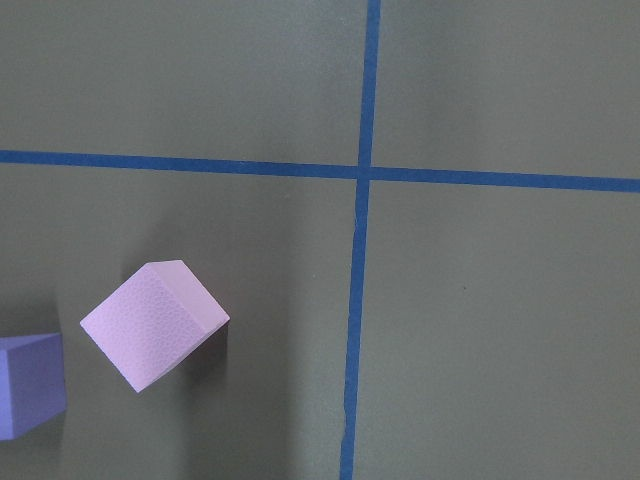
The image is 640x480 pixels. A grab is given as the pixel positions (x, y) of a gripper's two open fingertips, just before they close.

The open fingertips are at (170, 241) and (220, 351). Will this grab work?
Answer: Yes

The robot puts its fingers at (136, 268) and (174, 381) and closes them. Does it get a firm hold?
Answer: Yes

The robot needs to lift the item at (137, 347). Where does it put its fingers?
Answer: [[105, 294], [210, 356]]

